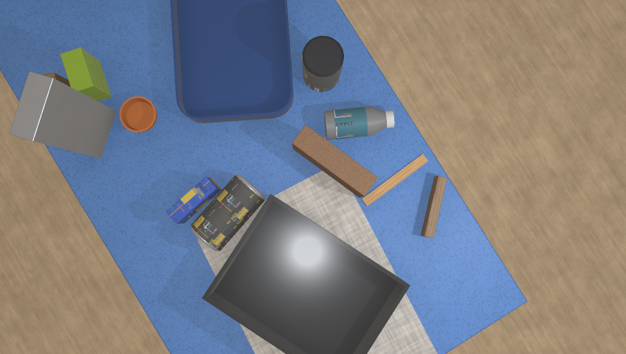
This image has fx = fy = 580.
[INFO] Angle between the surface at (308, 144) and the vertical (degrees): 90
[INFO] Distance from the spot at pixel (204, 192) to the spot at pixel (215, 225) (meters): 0.06
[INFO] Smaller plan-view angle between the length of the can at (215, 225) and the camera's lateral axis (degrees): 49
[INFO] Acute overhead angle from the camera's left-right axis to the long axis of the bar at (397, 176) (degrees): 36
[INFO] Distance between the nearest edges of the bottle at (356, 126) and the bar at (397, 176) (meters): 0.07
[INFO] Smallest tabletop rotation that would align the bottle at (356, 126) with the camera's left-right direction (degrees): 6
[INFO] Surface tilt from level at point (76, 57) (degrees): 0
